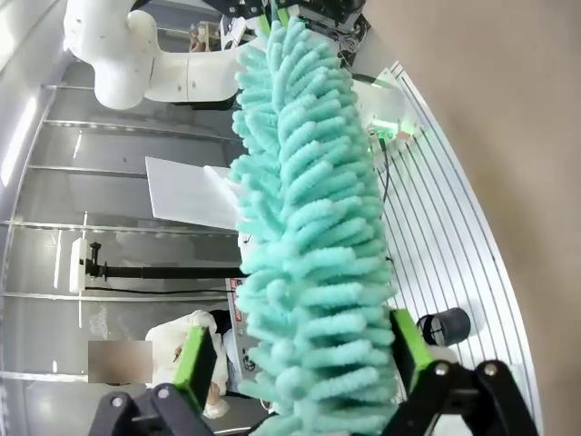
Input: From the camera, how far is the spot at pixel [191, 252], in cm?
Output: 280cm
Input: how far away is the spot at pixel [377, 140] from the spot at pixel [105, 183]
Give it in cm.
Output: 272cm
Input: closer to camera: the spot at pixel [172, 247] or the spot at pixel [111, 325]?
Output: the spot at pixel [111, 325]
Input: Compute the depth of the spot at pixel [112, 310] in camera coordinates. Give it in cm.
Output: 219cm
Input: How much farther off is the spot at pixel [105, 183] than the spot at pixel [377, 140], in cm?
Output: 188cm
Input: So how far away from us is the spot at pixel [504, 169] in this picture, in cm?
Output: 43cm
